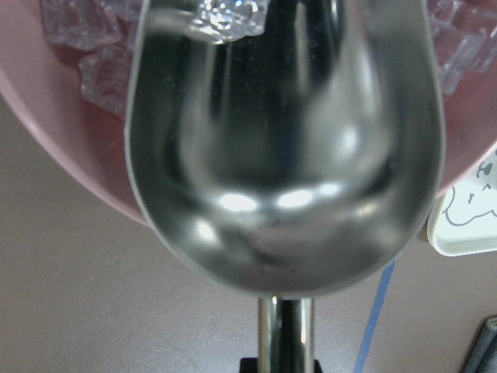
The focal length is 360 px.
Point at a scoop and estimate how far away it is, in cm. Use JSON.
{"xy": [285, 149], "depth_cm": 13.3}
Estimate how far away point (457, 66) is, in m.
0.151
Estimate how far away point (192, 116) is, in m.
0.131
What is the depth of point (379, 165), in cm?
12.7
